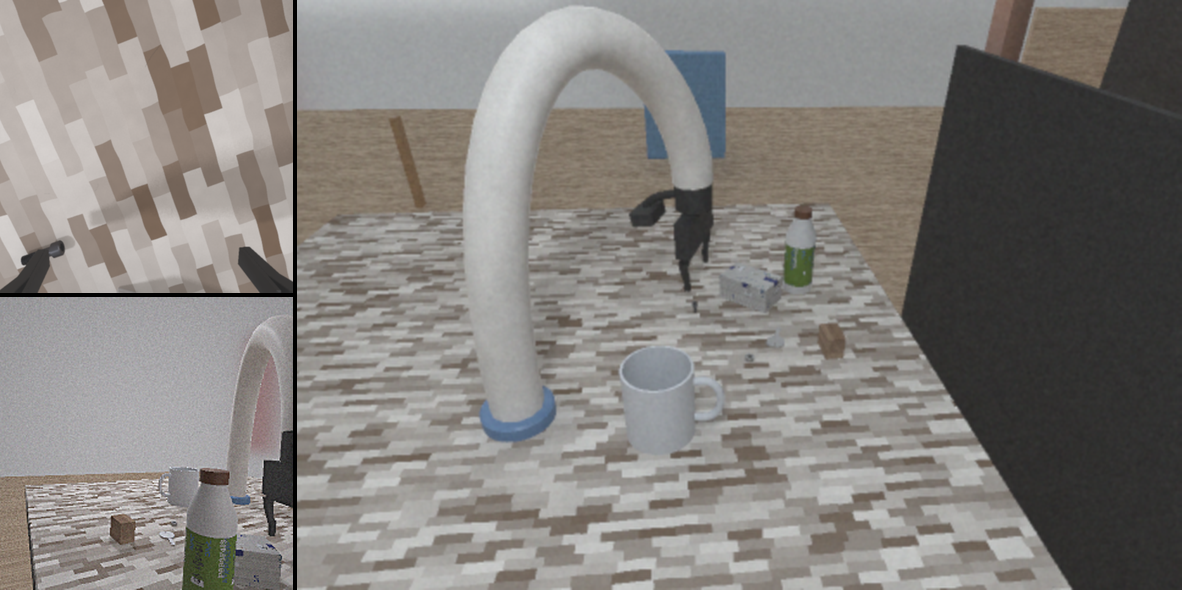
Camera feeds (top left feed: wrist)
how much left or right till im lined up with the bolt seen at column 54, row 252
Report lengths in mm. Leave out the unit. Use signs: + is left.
53
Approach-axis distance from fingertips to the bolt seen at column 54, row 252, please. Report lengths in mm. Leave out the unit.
19
